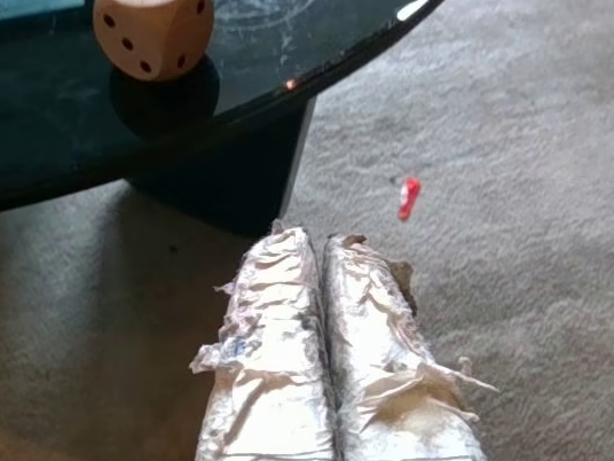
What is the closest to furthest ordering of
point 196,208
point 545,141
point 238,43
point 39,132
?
point 39,132, point 238,43, point 196,208, point 545,141

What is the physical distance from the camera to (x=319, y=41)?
0.458 meters

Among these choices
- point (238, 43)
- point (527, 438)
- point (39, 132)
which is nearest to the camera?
point (39, 132)

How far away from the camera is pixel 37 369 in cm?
79.7

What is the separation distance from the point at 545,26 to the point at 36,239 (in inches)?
32.99

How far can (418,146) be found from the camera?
103.5 centimetres

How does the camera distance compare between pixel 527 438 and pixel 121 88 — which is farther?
pixel 527 438

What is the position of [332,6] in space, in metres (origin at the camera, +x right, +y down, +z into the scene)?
(0.014, -0.139, 0.480)

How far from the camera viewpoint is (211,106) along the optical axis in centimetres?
41.9

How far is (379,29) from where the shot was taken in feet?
1.536

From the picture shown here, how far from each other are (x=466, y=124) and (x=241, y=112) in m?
0.698

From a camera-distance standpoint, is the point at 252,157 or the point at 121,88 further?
the point at 252,157

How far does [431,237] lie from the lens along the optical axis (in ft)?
3.070

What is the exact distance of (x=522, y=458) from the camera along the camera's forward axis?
759 mm

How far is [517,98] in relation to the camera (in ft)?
3.624

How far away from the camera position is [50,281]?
2.858ft

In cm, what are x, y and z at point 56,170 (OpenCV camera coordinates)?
(-13.3, -3.1, 38.5)

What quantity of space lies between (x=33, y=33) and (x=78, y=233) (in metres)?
0.495

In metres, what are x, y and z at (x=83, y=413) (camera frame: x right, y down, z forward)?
(-0.243, 0.198, 0.767)

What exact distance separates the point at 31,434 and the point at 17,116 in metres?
0.459

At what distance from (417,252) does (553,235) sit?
6.90 inches

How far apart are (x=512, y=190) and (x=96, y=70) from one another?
0.679 metres

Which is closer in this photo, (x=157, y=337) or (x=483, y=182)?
(x=157, y=337)
